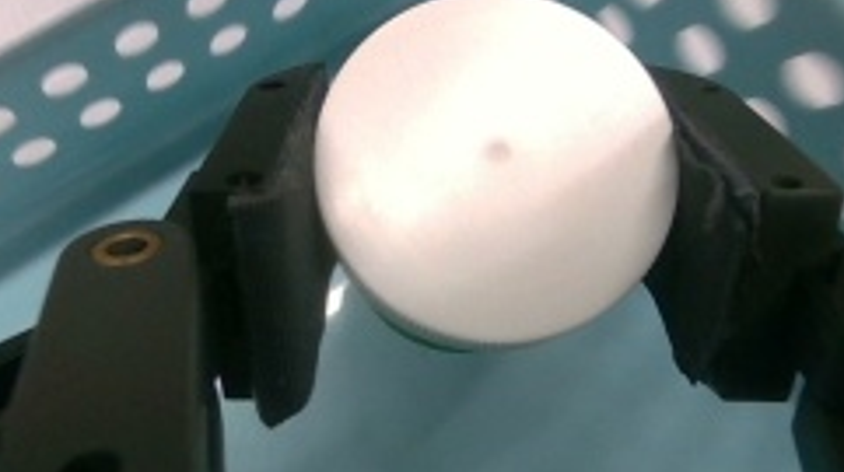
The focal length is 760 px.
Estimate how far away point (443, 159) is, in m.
0.08
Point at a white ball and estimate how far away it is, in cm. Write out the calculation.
Pixel: (499, 162)
Edge pixels: (320, 189), (671, 145)
Size in the image = sqrt((671 - 320)^2 + (189 - 145)^2) = 354 px
True size: about 4.0 cm
Distance from the camera = focal length * true size / size in the image = 760 * 4.0 / 354 = 8.6 cm
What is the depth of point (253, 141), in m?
0.09
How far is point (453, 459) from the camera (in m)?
0.16
